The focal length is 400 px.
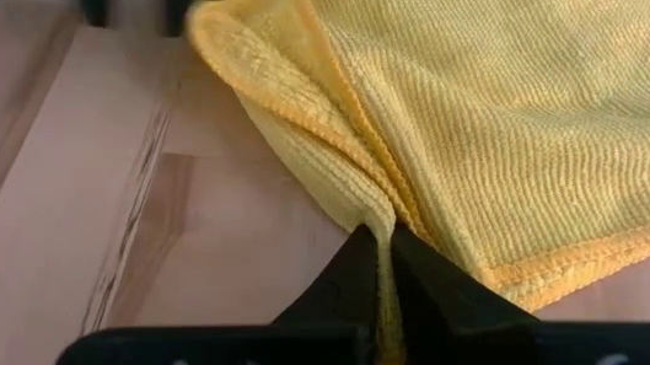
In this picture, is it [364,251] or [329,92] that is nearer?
[364,251]

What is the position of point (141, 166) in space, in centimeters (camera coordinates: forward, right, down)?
(11.1, -5.0, -0.4)

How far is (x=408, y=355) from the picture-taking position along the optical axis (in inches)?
3.12

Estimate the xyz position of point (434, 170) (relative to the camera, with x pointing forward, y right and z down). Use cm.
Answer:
(11.2, 3.1, -0.4)

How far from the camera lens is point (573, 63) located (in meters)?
0.131

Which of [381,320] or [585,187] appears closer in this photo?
[381,320]

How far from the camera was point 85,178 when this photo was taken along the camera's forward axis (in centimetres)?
11.0

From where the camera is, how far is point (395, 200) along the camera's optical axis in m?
0.106

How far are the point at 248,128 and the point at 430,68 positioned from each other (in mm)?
61

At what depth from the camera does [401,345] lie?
8.6 centimetres

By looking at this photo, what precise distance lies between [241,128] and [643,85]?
13.6 cm

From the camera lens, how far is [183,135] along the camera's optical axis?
0.116m

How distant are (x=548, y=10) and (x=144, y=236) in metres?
0.153

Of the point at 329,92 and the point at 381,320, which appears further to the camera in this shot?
the point at 329,92

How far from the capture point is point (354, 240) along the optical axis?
95 millimetres

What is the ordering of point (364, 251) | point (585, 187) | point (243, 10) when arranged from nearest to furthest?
1. point (364, 251)
2. point (585, 187)
3. point (243, 10)

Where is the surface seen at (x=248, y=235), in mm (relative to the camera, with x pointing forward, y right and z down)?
(104, -20, 14)

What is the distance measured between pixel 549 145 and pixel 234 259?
0.095 metres

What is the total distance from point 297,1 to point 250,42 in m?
0.022

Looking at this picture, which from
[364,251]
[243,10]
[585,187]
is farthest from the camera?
[243,10]

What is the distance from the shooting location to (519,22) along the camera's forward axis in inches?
5.44

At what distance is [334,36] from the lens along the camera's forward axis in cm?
13.0

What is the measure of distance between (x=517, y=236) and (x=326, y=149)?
2.26 inches
